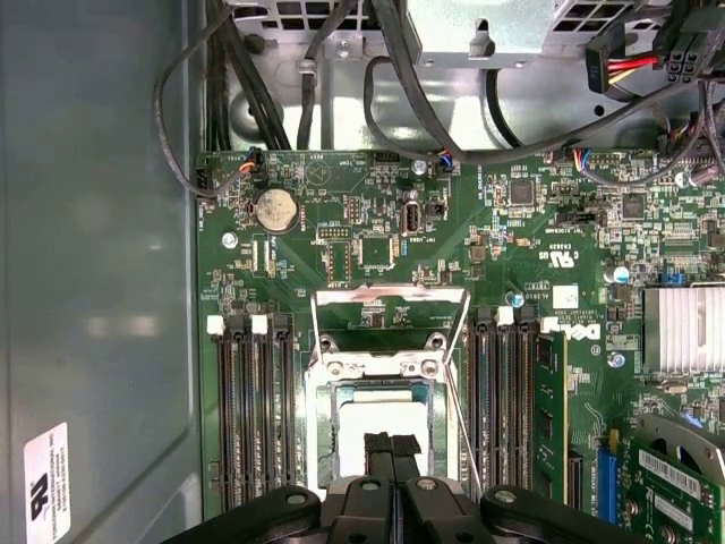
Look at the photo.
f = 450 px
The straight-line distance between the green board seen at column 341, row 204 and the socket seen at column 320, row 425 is 11.0 cm.
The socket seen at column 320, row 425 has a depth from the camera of 22.3 cm.
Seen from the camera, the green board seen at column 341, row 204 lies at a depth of 22.3 cm.
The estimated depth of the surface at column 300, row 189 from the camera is 22.3 cm.
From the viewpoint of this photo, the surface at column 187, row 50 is 19.3 cm away.
